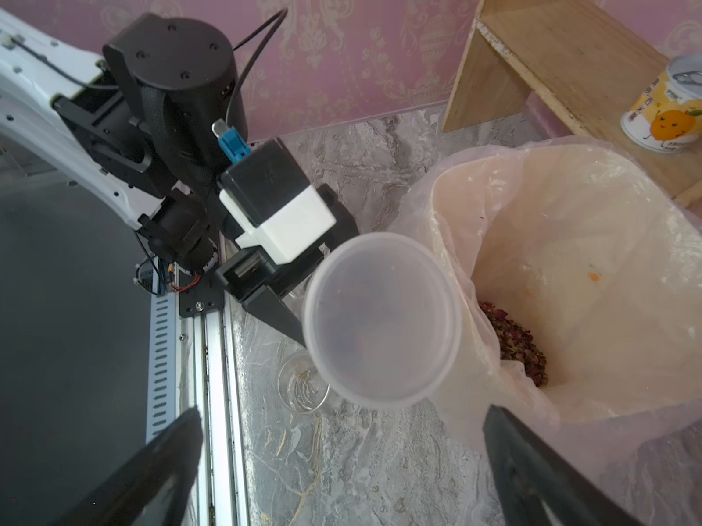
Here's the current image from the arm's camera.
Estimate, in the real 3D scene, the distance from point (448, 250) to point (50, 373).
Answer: 601 millimeters.
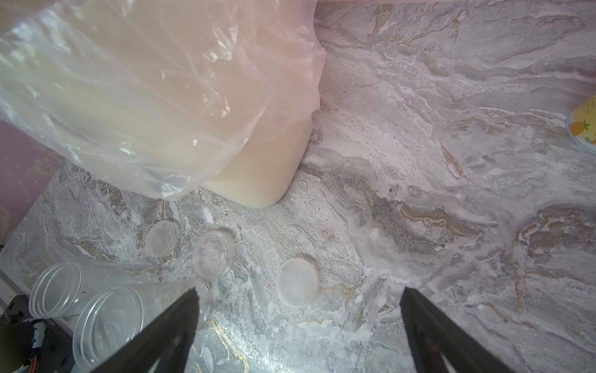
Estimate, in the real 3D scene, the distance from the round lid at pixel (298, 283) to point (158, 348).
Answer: 220 millimeters.
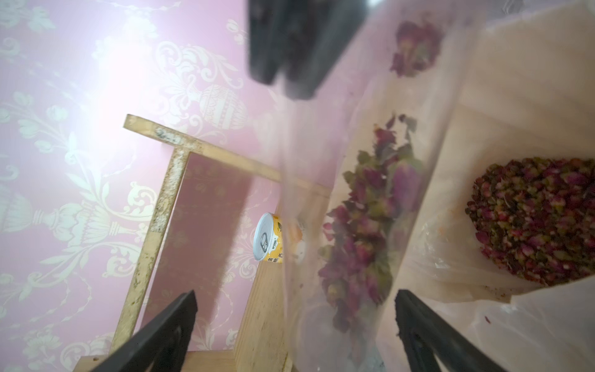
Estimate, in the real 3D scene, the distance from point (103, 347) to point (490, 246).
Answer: 693 millimeters.
